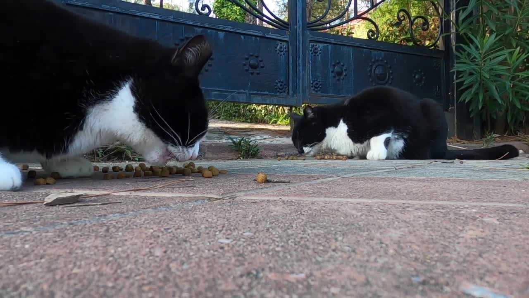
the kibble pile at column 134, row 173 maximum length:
29.1cm
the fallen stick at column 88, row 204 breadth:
0.3cm
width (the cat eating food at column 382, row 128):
16.1cm
